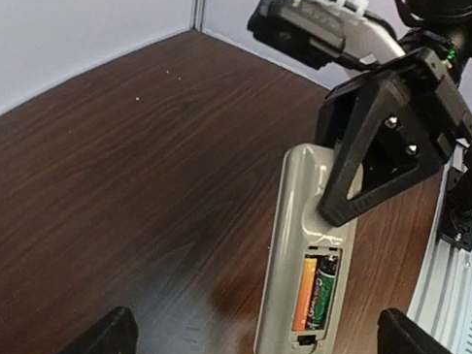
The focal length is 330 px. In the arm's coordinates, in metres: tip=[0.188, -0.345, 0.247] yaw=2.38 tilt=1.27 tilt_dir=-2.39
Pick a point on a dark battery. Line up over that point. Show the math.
Dark battery: pixel (327, 266)
Going straight down, the gripper lands: below the picture
Error right in the picture ~ 0.048 m
Error up in the picture ~ 0.053 m
Picture right, in the arm's axes = (cos(yaw), sin(yaw)) = (cos(2.38), sin(2.38)) = (-0.724, 0.690)
Picture up, in the arm's axes = (-sin(yaw), cos(yaw)) = (-0.690, -0.724)
Move = error right * picture right + error up * picture up = 0.048 * (-0.724, 0.690) + 0.053 * (-0.690, -0.724) = (-0.071, -0.005) m
Goal = tip + move = (0.188, -0.345) + (-0.071, -0.005) = (0.117, -0.350) m
Distance to move = sqrt((-0.071)**2 + (-0.005)**2) = 0.071 m
Already lined up (within 0.02 m)? 0.071 >= 0.02, so no
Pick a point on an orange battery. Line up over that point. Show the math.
Orange battery: pixel (308, 275)
Going straight down, the gripper lands: below the picture
Error right in the picture ~ 0.037 m
Error up in the picture ~ 0.048 m
Picture right, in the arm's axes = (cos(yaw), sin(yaw)) = (cos(2.38), sin(2.38)) = (-0.724, 0.690)
Picture up, in the arm's axes = (-sin(yaw), cos(yaw)) = (-0.690, -0.724)
Move = error right * picture right + error up * picture up = 0.037 * (-0.724, 0.690) + 0.048 * (-0.690, -0.724) = (-0.060, -0.009) m
Goal = tip + move = (0.188, -0.345) + (-0.060, -0.009) = (0.128, -0.354) m
Distance to move = sqrt((-0.060)**2 + (-0.009)**2) = 0.061 m
Already lined up (within 0.02 m)? 0.061 >= 0.02, so no
